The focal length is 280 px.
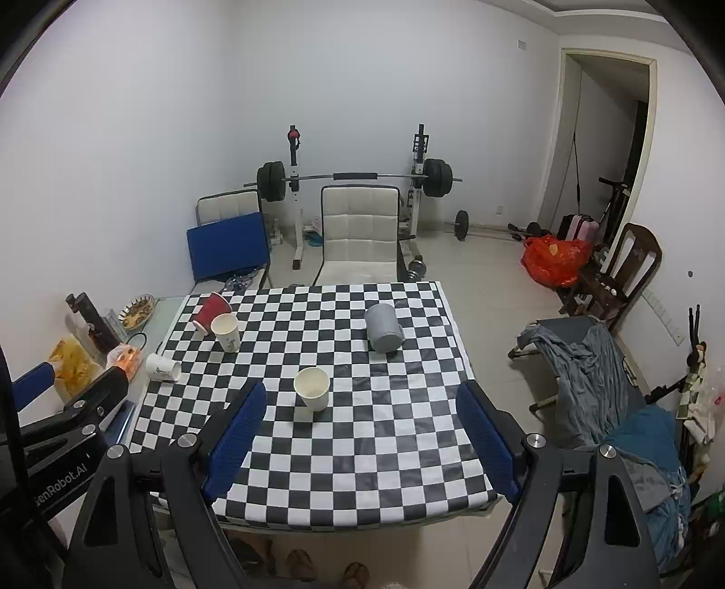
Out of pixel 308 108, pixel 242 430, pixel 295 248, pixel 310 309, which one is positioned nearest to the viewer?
pixel 242 430

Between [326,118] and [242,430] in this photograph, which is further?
[326,118]

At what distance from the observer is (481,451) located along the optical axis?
0.09 metres

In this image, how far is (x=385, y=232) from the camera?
4.874ft

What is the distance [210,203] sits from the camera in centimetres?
142.9

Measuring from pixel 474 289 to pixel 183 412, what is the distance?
6.891ft

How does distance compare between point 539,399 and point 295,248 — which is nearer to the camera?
point 539,399

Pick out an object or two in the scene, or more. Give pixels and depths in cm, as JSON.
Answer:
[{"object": "white padded chair", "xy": [360, 236], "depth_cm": 151.1}, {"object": "barbell rack", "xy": [358, 176], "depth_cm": 204.0}, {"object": "red cup", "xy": [212, 310], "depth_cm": 76.3}, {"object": "upright cream paper cup", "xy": [311, 388], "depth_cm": 59.0}, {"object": "grey cup", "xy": [384, 326], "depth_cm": 70.9}, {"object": "table", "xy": [363, 476], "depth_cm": 50.4}]

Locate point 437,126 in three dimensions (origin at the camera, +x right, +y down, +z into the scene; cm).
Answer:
(67.8, -160.8, 205.1)

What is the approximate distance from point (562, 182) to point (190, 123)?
351.0cm

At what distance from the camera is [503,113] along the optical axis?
192.8cm

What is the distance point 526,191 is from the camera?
8.228 ft

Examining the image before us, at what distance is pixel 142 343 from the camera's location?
74.5 cm

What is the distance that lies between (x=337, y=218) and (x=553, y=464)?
4.944ft

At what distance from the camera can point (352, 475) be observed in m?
0.51

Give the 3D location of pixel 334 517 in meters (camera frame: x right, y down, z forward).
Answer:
(-0.051, 0.412, 0.434)

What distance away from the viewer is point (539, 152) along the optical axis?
2185 millimetres

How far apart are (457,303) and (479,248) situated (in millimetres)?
969
